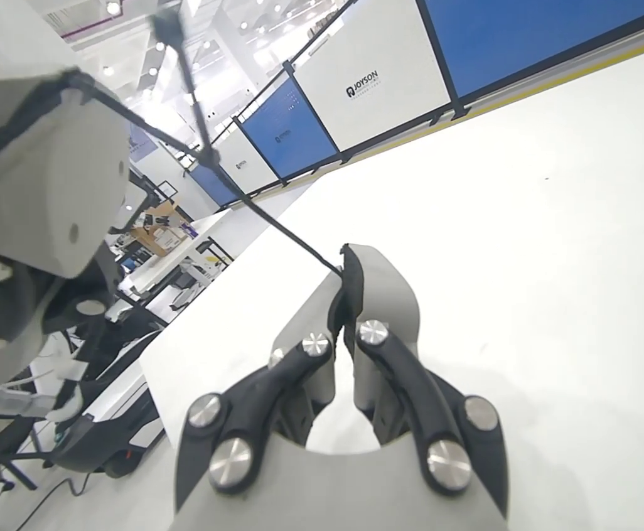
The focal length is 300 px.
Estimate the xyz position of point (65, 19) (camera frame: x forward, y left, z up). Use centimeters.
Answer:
(559.2, 454.3, 441.2)

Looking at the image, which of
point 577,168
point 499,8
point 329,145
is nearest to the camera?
point 577,168

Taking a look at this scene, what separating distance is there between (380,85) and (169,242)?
2102 millimetres

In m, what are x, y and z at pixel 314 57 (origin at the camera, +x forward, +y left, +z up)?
(2.553, 0.029, 1.860)

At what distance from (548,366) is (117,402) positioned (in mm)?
1893

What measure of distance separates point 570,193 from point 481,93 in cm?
244.1

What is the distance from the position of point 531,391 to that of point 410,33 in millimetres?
2619

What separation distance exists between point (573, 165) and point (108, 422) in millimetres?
1966

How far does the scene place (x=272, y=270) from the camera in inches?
18.91

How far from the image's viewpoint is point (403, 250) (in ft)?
0.966

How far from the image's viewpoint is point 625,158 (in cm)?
19.9

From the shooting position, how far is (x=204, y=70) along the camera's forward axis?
5785mm

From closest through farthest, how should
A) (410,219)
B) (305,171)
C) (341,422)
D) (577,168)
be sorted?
(341,422) < (577,168) < (410,219) < (305,171)

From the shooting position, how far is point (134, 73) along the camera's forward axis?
19.706ft

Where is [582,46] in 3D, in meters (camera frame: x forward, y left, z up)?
(1.556, -1.580, 1.321)

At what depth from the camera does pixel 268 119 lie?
3463 millimetres

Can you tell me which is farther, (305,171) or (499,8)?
(305,171)

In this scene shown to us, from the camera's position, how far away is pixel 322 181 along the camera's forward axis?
0.730 m

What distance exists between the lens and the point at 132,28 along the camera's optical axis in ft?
17.755

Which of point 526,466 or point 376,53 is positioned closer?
point 526,466

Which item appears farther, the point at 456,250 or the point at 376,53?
the point at 376,53

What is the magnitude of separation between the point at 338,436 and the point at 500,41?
99.10 inches

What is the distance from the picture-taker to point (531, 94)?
168.6 centimetres
